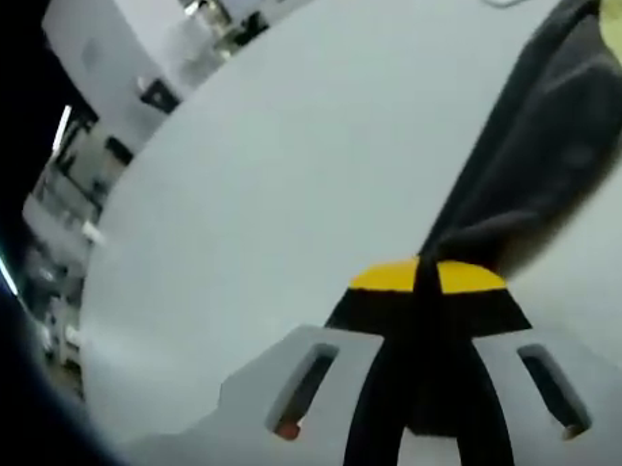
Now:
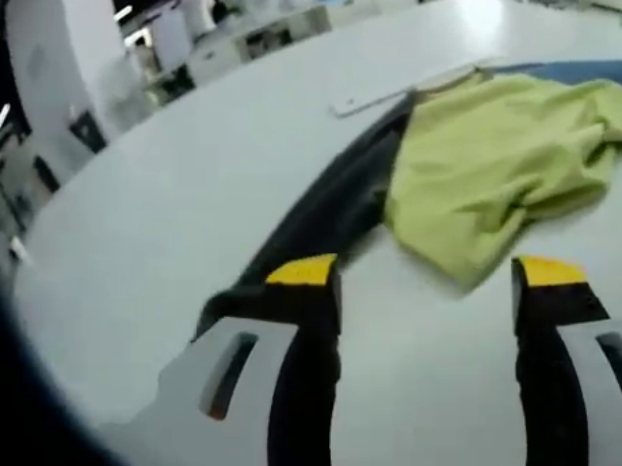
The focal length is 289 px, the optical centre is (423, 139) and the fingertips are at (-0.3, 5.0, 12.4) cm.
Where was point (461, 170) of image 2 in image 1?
out of view
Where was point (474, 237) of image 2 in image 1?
out of view
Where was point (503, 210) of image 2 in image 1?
out of view
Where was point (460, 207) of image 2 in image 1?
out of view
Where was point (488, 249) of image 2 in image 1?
out of view
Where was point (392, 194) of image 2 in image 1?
out of view
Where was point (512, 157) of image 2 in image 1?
out of view
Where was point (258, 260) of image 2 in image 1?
[471, 186]
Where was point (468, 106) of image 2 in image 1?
out of view
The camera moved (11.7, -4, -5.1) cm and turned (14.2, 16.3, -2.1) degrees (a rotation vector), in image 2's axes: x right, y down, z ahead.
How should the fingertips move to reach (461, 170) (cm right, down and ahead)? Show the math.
In image 1: out of view, so can't triangulate
Estimated depth ≈ 26.0 cm
Right of the camera = (x - centre x) · depth / focal length = (461 - 423) · 26.0 / 289 = 3.4 cm
Down from the camera = (y - centre y) · depth / focal length = (170 - 139) · 26.0 / 289 = 2.8 cm
Offset = (right, down, depth) - fingertips = (3.4, 2.8, 26.0) - (-0.3, 5.0, 12.4) = (3.7, -2.2, 13.6) cm
Is that point where the fingertips would close? no
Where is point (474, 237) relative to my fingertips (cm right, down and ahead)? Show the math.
In image 1: out of view, so can't triangulate
Estimated depth ≈ 19.0 cm
Right of the camera ≈ 3.5 cm
Down from the camera ≈ 6.8 cm
Offset = (right, down, depth) - fingertips = (3.5, 6.8, 19.0) - (-0.3, 5.0, 12.4) = (3.8, 1.8, 6.6) cm
Is that point where the fingertips would close? no
